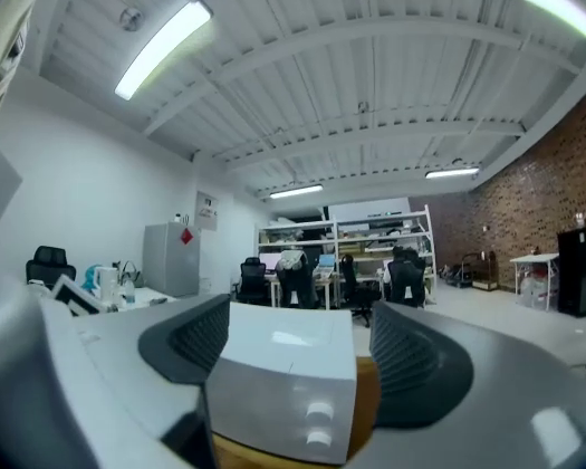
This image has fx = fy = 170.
Distance of the spot at pixel (409, 345) from the lens? Round it.
6 centimeters.

Distance of the spot at pixel (412, 321) from the lens? Round it.
6 centimeters.

Give the depth of the spot at pixel (194, 350) relative to the camera. Round it.
6 centimeters.

What's the distance to the spot at pixel (416, 343) from the camera position? Round it.
5 centimeters.

